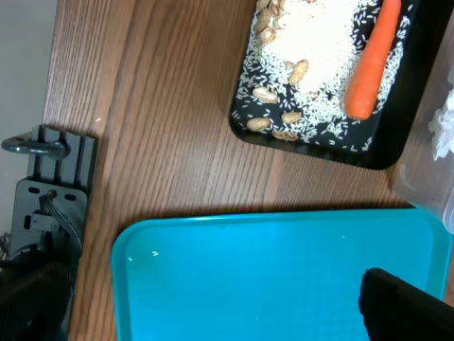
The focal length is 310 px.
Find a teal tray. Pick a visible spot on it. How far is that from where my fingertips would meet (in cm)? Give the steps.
Where the fingertips would meet: pixel (213, 280), depth ≈ 9.5 cm
Teal tray: pixel (238, 278), depth ≈ 37.7 cm
Forward = object depth - fingertip depth = 37.7 - 9.5 = 28.2 cm
Right of the fingertips ≈ 2.9 cm
Down from the fingertips ≈ 9.7 cm
Straight-line distance = sqrt(forward^2 + right^2 + down^2) = sqrt(28.2^2 + 2.9^2 + 9.7^2) = 30.0 cm
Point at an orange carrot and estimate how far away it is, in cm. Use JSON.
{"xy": [362, 91], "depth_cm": 31.0}
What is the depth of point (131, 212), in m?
0.346
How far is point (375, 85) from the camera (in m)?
0.310
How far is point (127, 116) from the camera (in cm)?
32.2
